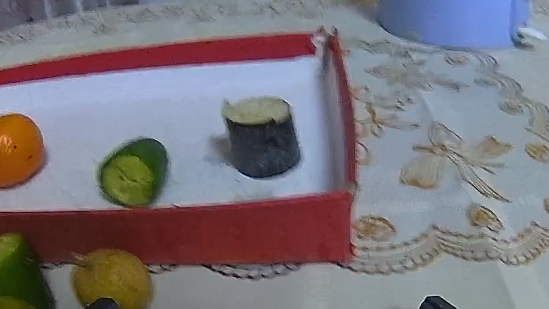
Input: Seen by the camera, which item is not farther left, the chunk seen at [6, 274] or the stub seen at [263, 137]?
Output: the stub
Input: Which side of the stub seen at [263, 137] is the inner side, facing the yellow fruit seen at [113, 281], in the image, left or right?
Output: left
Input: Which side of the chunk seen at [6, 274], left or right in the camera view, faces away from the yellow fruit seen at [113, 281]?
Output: left
